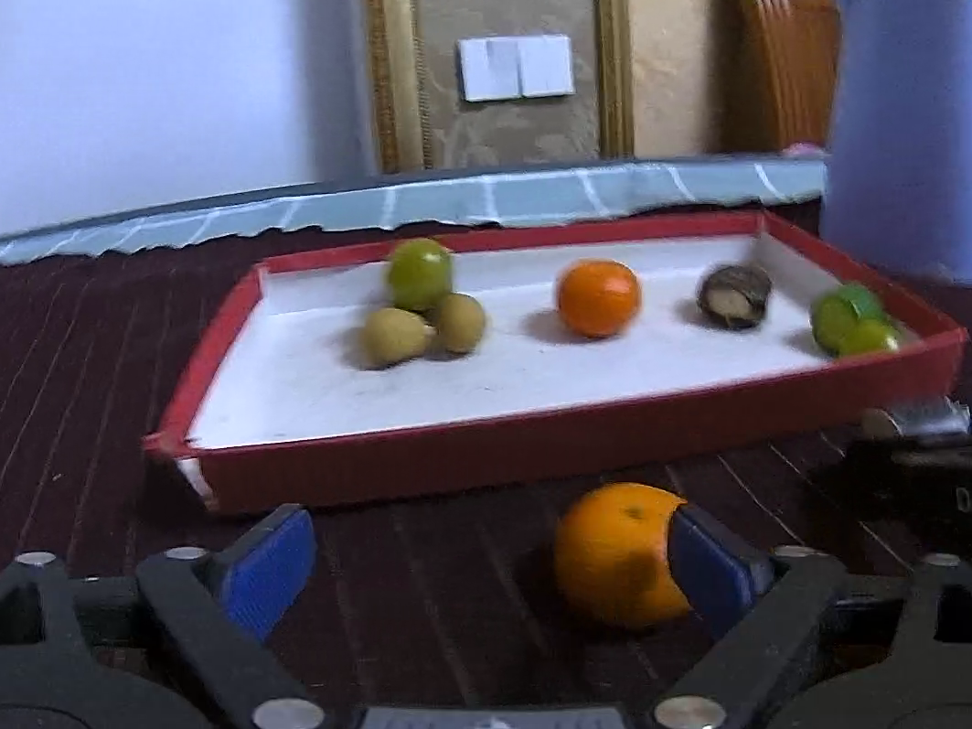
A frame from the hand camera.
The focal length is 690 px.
In a Ken Burns effect going from the blue kettle to the orange at <612, 570>, does the view drift right or left?
A: left B: right
Answer: A
If the orange at <612, 570> were turned to face toward the blue kettle, which way would it face in the image, right or left?
A: right B: left
Answer: A
For which would a laser rangefinder at the camera measure a shorter light flight time: the orange at <612, 570> or the blue kettle?
A: the orange B: the blue kettle
Answer: A
If the orange at <612, 570> and the green tomato at <418, 268> swapped places, would the orange at <612, 570> look smaller to the camera afterward?
A: no B: yes
Answer: B
